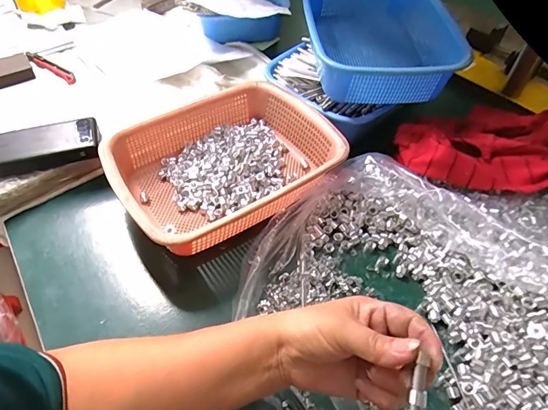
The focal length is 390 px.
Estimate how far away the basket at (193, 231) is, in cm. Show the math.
Opposite edges: (127, 212), (323, 115)
Physical size ≈ 30.1 cm
Size in the image = √((323 - 127)² + (212 - 115)²) = 219 px
Depth = focal length × physical size / size in the image = 390 × 30.1 / 219 = 53.6 cm
